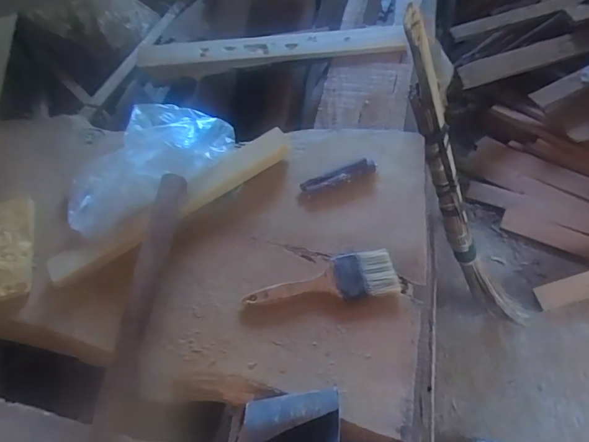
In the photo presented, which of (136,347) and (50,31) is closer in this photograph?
(136,347)

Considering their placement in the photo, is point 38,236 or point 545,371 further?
point 545,371

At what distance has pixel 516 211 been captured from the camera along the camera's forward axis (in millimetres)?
1550

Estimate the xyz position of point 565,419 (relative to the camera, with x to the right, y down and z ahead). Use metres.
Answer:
(0.750, 0.550, 1.199)

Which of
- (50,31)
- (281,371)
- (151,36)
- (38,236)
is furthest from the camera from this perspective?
(151,36)

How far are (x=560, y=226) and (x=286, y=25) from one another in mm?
1173

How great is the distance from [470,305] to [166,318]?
1.107 metres

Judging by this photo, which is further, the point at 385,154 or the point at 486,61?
the point at 486,61

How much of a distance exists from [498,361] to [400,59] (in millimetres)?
952

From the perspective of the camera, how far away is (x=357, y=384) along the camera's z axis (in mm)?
485

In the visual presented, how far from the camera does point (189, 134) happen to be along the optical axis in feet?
1.935

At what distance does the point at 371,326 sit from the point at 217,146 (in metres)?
0.320

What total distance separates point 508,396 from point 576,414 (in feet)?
0.614

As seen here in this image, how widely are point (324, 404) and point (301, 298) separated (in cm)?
13.1

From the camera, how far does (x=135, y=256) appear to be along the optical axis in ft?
1.741

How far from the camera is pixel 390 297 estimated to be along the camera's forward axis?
0.521 metres

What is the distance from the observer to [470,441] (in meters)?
1.164

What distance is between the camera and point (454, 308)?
136.8 cm

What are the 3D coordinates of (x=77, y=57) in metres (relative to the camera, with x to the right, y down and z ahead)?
(-0.491, -0.369, 0.979)

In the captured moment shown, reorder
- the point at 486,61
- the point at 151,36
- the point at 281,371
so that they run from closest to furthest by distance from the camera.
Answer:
the point at 281,371 < the point at 151,36 < the point at 486,61

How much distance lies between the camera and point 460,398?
122.0 cm

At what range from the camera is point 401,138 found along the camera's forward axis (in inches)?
25.12

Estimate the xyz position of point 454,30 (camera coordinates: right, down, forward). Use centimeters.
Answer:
(62.9, -75.0, 170.4)
